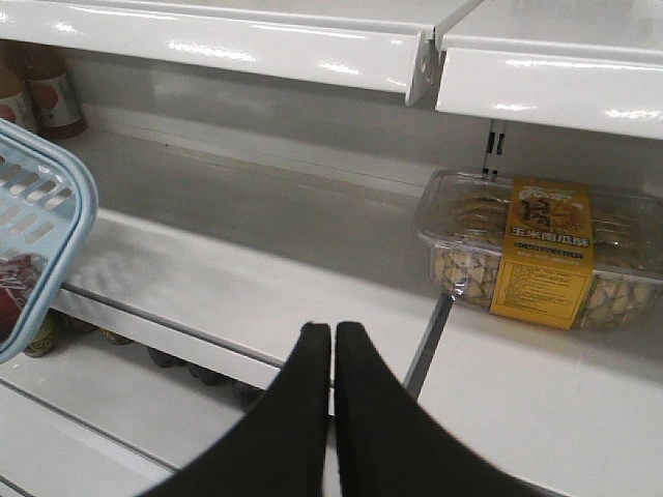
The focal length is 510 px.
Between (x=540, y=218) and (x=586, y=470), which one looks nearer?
(x=586, y=470)

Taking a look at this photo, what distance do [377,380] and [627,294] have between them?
0.426m

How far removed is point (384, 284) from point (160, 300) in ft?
0.785

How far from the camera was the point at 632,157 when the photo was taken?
56.4 centimetres

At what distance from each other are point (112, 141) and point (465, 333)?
0.708m

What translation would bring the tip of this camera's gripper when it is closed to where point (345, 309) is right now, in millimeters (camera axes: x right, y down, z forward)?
(13, 49, 404)

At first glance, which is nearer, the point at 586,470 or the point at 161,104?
the point at 586,470

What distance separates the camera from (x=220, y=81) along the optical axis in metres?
0.747

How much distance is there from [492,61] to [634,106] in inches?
2.33

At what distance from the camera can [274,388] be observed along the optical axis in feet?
0.284

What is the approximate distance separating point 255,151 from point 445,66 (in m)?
0.590

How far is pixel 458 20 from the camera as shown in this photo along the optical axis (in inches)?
11.04

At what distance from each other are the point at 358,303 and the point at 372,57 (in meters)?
0.310

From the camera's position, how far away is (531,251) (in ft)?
1.454

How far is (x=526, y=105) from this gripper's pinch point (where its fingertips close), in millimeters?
158

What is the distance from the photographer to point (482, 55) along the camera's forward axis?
0.225 m

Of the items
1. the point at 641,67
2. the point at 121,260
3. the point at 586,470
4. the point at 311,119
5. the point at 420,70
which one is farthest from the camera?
the point at 311,119

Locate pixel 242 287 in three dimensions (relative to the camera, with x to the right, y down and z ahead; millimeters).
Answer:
(-98, 60, 556)

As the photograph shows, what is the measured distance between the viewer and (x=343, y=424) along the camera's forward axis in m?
0.091

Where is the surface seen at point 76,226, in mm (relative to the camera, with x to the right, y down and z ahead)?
(-207, -5, 415)

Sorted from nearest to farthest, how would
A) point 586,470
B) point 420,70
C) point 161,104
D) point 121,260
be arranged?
1. point 420,70
2. point 586,470
3. point 121,260
4. point 161,104

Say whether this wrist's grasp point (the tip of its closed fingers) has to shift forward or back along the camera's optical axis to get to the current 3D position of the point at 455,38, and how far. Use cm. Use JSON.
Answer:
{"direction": "forward", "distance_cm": 11.4}

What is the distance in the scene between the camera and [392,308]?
20.64 inches

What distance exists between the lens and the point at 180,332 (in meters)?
0.507

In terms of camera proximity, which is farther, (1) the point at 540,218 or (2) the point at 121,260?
(2) the point at 121,260

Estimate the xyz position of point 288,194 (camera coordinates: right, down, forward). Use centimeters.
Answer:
(-6.3, -5.4, 72.7)

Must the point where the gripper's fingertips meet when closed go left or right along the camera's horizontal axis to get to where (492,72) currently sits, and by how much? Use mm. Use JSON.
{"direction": "right", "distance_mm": 69}
